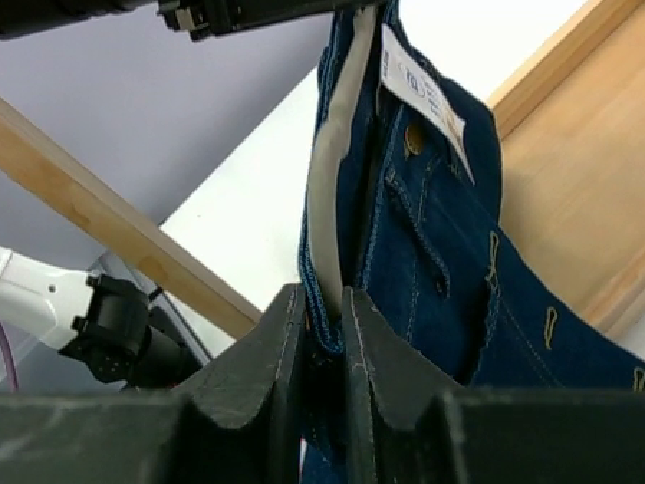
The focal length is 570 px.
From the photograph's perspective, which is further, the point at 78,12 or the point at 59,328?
the point at 59,328

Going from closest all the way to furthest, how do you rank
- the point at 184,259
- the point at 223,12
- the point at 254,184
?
the point at 223,12
the point at 184,259
the point at 254,184

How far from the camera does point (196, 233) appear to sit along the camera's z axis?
0.79 meters

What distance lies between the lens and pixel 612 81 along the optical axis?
1.868 feet

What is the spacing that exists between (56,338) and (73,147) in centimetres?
34.8

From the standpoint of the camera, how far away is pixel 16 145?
24.9 centimetres

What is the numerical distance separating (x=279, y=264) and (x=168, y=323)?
0.16 metres

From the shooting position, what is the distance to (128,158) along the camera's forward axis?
32.96 inches

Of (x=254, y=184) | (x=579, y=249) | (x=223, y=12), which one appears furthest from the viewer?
(x=254, y=184)

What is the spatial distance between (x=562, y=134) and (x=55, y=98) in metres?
0.63

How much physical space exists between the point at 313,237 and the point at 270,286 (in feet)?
1.65

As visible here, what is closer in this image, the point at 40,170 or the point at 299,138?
the point at 40,170

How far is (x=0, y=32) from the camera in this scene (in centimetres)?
28.3

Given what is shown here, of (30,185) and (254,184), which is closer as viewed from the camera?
(30,185)

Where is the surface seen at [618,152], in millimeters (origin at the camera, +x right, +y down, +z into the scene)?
(276, -83, 520)

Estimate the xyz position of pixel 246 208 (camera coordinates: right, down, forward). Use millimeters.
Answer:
(-102, -45, 764)

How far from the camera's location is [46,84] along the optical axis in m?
0.73

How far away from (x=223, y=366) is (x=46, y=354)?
809 millimetres

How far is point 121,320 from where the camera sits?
563 millimetres

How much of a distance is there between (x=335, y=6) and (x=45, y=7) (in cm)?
14.2

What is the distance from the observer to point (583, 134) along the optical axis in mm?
551

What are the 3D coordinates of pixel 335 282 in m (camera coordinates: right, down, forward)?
(0.003, 0.011, 0.153)

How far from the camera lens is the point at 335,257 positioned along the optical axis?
0.16 meters
